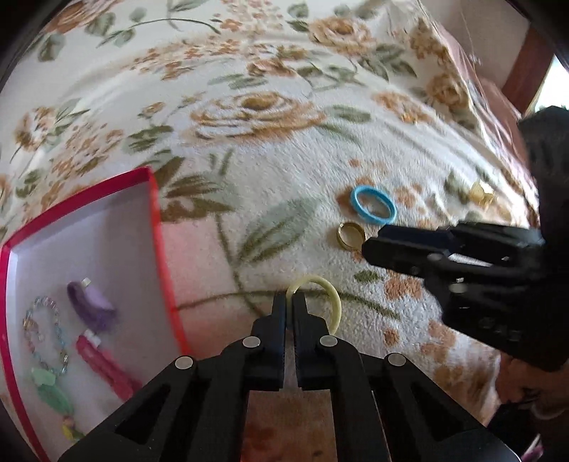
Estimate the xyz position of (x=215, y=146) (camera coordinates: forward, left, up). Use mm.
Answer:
(182, 68, 90)

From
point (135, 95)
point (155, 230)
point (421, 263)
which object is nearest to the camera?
point (421, 263)

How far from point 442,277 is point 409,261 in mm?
23

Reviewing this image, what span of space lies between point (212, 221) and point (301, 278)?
0.075 m

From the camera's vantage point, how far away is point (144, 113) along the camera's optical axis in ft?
0.649

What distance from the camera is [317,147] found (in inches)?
7.58

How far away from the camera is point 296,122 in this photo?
0.207 m

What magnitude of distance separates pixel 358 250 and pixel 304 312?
72mm

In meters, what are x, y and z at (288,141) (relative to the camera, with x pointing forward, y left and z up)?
(0.191, 0.000, 0.095)

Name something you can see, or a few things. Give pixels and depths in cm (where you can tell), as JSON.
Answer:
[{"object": "floral blanket", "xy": [249, 178], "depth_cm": 16.9}, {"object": "red box", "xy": [157, 227], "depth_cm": 12.7}, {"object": "pale yellow ring", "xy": [329, 302]}]

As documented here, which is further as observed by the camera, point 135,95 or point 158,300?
point 135,95

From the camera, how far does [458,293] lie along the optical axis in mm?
65

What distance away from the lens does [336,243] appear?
0.498 ft

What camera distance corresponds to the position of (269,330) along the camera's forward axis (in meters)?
0.087

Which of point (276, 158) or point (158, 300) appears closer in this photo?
point (158, 300)

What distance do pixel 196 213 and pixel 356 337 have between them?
0.139 m

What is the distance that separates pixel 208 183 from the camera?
0.165 meters

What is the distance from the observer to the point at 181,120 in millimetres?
194
